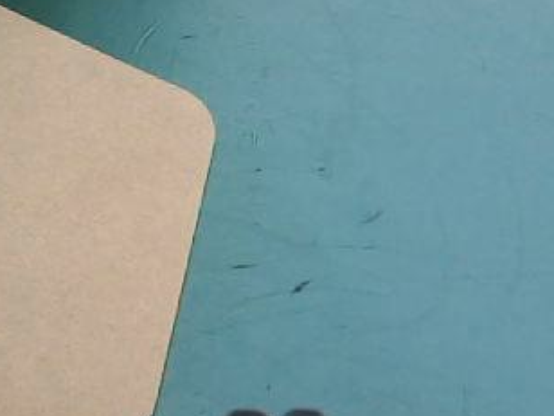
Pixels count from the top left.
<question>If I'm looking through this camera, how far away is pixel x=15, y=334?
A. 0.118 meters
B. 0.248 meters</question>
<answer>B.</answer>
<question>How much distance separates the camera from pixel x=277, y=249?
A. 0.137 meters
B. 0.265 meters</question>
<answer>B.</answer>
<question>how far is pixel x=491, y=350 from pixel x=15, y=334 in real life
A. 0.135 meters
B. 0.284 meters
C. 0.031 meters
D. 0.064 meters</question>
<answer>A.</answer>
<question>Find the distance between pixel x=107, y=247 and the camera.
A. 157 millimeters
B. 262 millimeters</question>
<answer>B.</answer>
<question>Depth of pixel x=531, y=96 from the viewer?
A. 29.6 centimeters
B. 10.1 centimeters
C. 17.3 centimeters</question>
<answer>A.</answer>
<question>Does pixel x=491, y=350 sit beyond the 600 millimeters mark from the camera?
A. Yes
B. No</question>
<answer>B.</answer>
